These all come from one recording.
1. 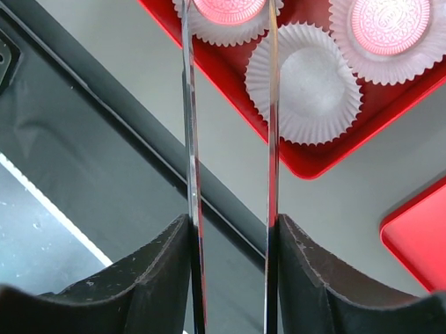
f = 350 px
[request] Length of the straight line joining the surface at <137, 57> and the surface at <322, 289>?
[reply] 260 mm.
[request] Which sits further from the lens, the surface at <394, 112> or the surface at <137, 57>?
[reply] The surface at <137, 57>.
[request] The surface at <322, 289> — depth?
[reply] 71 mm.
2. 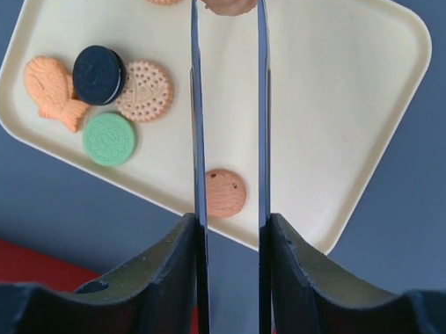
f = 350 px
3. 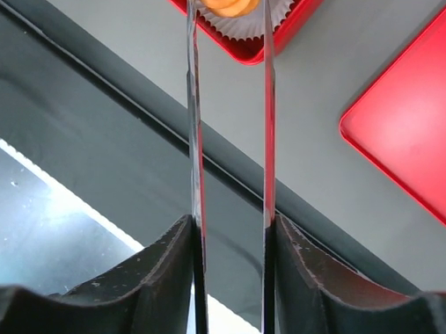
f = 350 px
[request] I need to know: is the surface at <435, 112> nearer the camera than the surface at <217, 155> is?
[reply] Yes.
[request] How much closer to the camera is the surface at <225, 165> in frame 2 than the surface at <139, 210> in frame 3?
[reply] 56 mm.
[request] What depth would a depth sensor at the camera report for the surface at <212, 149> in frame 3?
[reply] 307 mm.
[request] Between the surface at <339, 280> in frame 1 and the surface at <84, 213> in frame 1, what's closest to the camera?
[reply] The surface at <339, 280> in frame 1.
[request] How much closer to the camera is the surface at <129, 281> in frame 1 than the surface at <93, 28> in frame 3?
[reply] 219 mm.
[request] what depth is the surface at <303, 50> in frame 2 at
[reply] 272 mm.
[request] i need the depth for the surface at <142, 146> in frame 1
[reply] 314 mm.
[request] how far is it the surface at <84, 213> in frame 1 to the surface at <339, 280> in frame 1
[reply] 318 mm.
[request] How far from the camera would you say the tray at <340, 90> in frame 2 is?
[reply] 274 mm.
